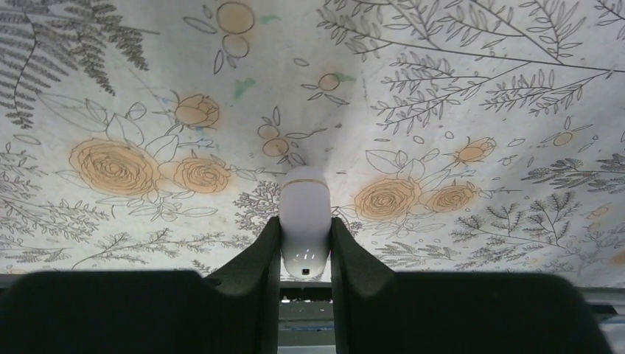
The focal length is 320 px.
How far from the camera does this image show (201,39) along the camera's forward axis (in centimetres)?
11.5

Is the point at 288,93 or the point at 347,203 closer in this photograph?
the point at 288,93

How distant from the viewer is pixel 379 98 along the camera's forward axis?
0.457 ft

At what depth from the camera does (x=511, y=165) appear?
17.9cm

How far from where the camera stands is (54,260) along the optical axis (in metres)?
0.21

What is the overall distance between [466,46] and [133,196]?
0.18m

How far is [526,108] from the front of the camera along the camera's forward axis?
0.15m

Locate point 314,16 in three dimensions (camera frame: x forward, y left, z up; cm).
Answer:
(11.2, 0.0, 5.8)

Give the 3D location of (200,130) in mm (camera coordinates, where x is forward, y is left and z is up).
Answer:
(144, 52, 22)

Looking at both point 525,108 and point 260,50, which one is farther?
point 525,108

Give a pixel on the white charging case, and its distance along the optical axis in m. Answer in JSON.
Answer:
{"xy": [304, 203], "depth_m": 0.126}

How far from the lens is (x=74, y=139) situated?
14.1 cm

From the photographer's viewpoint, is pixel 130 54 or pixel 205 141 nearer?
pixel 130 54

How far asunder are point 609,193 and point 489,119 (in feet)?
0.42

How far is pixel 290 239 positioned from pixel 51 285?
0.310 ft

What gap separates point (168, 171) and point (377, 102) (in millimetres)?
108

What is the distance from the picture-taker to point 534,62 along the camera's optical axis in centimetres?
13.2

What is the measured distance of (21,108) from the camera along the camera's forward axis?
0.421ft
